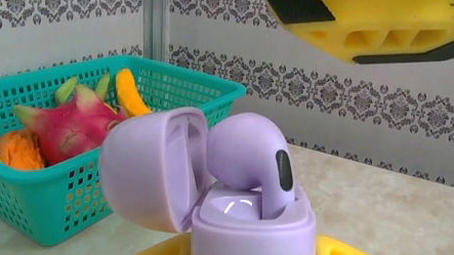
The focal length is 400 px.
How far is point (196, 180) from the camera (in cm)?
8.2
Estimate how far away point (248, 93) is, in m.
0.766
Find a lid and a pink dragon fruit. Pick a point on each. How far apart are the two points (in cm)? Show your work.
Lid: pixel (151, 167), depth ≈ 6.4 cm
Pink dragon fruit: pixel (74, 128), depth ≈ 45.2 cm
Gap in the image plane ≈ 18.2 cm
Depth gap = 45.2 − 6.4 = 38.8 cm
Total distance = √(gap in the image plane² + depth gap²) = √(18.2² + 38.8²) = 42.9 cm
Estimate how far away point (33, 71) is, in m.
0.561
